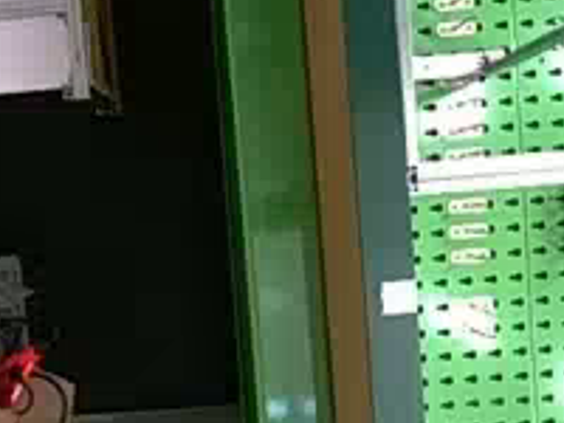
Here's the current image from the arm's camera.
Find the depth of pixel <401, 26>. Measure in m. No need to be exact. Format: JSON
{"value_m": 0.4}
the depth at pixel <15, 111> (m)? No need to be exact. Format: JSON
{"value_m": 1.2}
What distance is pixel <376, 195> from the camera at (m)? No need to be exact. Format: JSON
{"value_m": 0.4}
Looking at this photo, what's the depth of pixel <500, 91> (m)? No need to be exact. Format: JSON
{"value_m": 1.3}
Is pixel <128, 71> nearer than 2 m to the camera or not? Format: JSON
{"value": true}
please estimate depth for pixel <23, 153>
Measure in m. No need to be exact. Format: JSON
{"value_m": 1.2}
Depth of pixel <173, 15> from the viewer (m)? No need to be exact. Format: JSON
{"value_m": 1.3}
